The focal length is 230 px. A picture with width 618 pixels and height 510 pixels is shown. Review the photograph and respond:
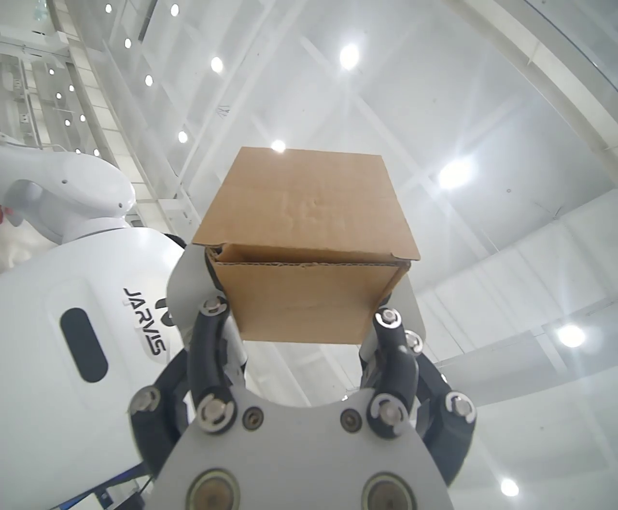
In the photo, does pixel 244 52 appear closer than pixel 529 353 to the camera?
No

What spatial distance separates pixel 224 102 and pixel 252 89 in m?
0.616

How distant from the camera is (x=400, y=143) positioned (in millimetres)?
2560

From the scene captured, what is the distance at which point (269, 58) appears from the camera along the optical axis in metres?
2.980

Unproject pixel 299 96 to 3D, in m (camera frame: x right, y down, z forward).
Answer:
(-0.031, -2.146, 2.993)

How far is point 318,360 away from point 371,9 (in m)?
4.465

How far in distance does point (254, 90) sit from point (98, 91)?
178.06 inches

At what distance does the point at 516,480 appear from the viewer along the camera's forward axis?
2.373 meters

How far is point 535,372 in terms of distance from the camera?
7.065ft

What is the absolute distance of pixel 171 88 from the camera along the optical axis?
4.072 metres

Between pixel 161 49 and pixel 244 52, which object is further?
pixel 161 49

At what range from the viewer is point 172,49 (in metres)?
3.807

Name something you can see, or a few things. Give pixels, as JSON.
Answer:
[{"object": "carton", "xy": [310, 207]}]

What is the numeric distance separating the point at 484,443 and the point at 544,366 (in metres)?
1.256

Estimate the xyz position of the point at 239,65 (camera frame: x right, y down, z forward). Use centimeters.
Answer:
(-90.8, -280.3, 322.9)

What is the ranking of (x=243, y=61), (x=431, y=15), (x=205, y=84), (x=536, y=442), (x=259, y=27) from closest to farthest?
1. (x=431, y=15)
2. (x=536, y=442)
3. (x=259, y=27)
4. (x=243, y=61)
5. (x=205, y=84)

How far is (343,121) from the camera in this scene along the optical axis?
2813 millimetres

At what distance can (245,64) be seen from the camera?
3.201m
